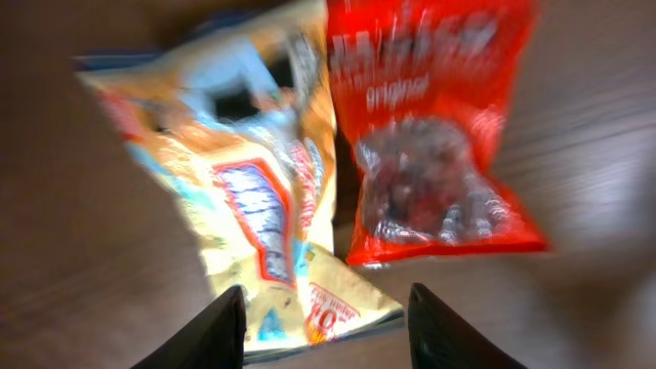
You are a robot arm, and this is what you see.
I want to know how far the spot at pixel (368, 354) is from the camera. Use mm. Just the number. 267
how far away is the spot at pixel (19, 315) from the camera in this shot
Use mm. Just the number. 283
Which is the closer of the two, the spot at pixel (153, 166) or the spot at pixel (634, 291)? spot at pixel (153, 166)
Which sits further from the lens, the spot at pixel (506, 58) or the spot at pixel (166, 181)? spot at pixel (166, 181)
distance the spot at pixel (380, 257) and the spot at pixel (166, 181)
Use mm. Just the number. 137
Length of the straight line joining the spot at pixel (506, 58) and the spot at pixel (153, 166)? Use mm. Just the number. 208
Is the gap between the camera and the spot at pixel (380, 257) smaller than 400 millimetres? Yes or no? Yes
